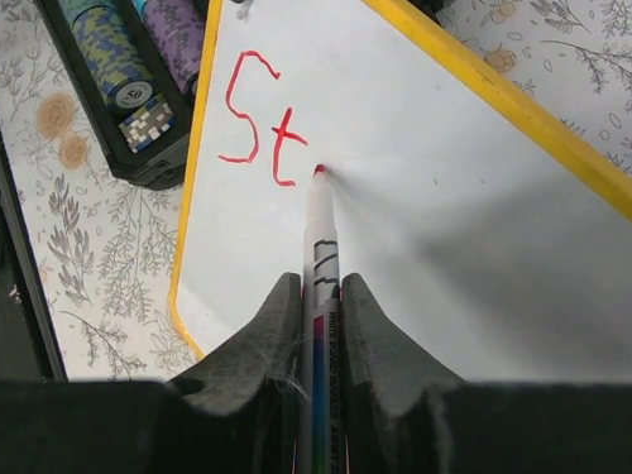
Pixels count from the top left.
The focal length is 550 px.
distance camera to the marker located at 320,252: 15.1 centimetres
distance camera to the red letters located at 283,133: 19.9 centimetres
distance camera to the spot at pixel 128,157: 37.1 centimetres
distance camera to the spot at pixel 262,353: 9.1 centimetres
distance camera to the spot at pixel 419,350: 9.2 centimetres
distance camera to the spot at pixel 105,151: 37.5 centimetres
